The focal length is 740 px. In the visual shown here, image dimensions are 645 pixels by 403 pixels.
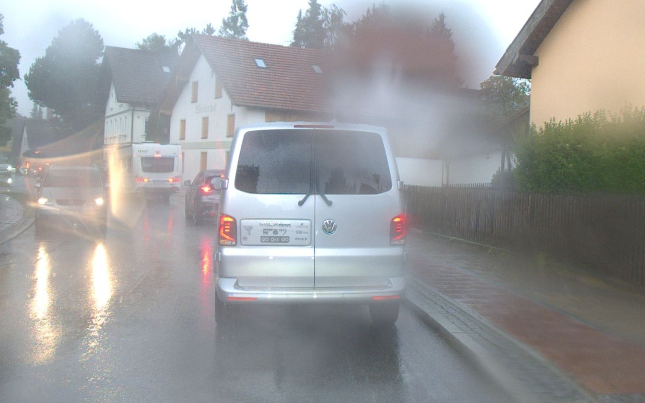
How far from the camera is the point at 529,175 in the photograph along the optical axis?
12.4 metres

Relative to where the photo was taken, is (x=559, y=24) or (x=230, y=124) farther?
(x=230, y=124)

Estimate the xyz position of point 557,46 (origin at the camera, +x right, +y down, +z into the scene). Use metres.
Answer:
(5.45, -3.43, 16.98)

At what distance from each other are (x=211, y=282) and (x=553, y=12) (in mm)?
12833

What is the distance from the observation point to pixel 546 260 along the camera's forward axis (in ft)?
37.7

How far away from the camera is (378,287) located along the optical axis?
6.69 meters

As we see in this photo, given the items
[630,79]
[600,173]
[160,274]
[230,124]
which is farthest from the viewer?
[230,124]

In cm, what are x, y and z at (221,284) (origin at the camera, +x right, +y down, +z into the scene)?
(-88, 69, 646)

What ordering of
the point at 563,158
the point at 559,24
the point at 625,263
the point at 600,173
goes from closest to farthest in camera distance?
the point at 625,263
the point at 600,173
the point at 563,158
the point at 559,24

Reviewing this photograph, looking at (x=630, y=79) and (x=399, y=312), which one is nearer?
(x=399, y=312)

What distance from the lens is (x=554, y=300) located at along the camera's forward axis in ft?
27.4

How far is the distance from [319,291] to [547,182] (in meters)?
6.48

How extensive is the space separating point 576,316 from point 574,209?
12.2 ft

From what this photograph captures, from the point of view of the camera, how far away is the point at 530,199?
1224 centimetres

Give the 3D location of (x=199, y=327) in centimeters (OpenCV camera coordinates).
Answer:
(-106, 104, 647)

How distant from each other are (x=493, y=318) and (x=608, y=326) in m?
1.08

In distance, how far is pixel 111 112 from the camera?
73.6 meters

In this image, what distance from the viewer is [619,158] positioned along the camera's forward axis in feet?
31.7

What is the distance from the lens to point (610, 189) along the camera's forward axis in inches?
401

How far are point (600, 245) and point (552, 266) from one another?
141 centimetres

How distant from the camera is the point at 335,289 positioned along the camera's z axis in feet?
21.8

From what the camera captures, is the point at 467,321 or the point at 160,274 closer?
the point at 160,274

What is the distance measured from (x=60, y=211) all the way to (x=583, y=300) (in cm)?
1465
